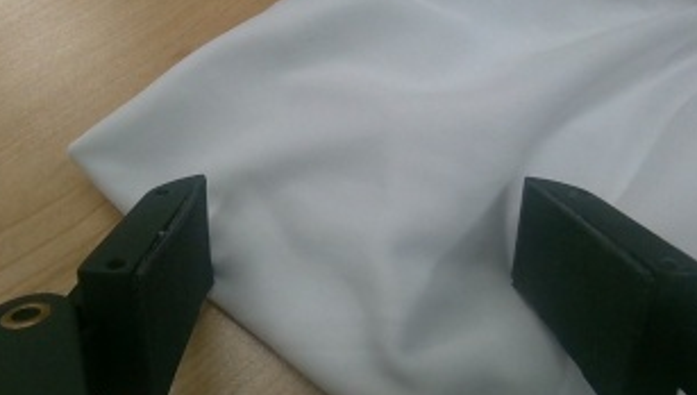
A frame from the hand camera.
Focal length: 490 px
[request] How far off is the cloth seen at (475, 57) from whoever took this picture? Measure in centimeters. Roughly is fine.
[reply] 12 centimeters
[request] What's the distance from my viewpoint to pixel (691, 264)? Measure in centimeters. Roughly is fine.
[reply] 7 centimeters
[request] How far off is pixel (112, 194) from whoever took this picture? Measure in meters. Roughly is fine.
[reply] 0.10 meters
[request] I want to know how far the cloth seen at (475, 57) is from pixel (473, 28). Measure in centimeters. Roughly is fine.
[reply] 1 centimeter
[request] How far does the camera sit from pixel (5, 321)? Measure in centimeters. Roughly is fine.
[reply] 6 centimeters
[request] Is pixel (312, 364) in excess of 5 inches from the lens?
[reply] No
